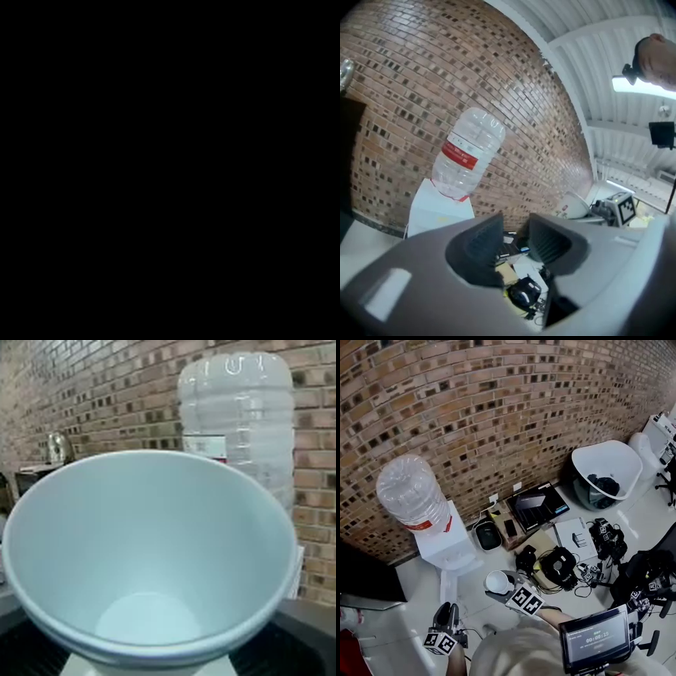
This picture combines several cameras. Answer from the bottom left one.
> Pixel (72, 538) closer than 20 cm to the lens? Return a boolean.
True
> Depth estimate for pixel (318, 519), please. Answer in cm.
I'd say 69.0 cm.
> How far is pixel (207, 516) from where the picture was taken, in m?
Maybe 0.095 m.
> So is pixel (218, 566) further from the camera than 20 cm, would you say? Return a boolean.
False
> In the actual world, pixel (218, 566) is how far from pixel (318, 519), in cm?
Roughly 74.9 cm.
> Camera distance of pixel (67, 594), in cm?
Pixel (67, 594) sits about 8.8 cm away.
